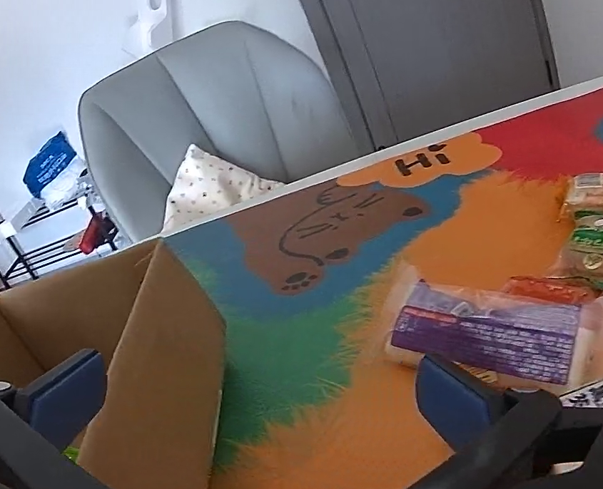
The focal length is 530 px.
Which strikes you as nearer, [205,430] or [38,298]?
[205,430]

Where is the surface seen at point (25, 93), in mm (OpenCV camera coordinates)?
(-1076, -595, 1832)

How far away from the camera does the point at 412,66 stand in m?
1.81

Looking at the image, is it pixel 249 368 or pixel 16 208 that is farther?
pixel 16 208

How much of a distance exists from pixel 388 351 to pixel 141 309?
13.5cm

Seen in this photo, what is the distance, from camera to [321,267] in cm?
40.9

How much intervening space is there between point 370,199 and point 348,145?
49.6cm

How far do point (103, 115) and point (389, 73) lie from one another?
4.108 ft

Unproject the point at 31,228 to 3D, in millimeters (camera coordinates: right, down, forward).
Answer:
(-1148, -64, 2073)

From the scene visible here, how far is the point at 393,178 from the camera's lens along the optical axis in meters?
0.49

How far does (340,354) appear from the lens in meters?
0.32

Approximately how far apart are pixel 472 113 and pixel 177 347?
1.87 meters

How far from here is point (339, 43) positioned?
1.77m

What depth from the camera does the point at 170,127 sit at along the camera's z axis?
0.89 metres

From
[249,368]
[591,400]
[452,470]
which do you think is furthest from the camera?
[249,368]

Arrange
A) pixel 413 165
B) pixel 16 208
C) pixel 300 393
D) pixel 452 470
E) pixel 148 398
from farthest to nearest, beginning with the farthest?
pixel 16 208 > pixel 413 165 > pixel 300 393 > pixel 148 398 > pixel 452 470

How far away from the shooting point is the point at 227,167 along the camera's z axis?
35.40 inches

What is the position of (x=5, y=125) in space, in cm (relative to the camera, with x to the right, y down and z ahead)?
(-120.3, -48.4, 189.9)

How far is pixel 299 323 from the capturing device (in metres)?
0.36

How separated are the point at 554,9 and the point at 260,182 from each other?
4.476ft

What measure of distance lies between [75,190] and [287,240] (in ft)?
5.41

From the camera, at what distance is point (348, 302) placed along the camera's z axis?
360 millimetres

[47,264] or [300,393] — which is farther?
[47,264]
